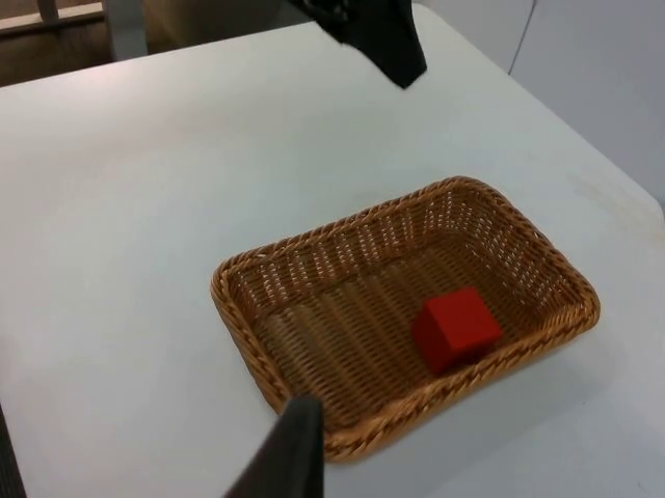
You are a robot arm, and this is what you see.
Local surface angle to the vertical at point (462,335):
87°
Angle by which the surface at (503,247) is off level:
78°
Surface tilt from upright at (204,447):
90°
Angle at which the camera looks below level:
48°
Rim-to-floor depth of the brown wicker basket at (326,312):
5.6 centimeters
